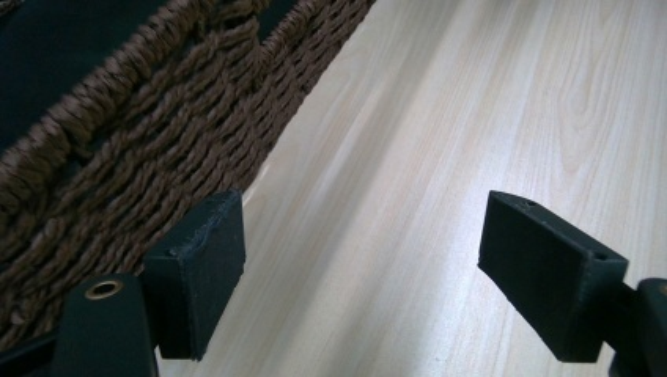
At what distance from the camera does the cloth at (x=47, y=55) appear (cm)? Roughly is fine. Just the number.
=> 19
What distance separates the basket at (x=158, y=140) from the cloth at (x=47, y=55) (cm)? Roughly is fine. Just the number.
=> 13
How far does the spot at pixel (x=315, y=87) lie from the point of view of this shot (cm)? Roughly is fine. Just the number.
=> 25
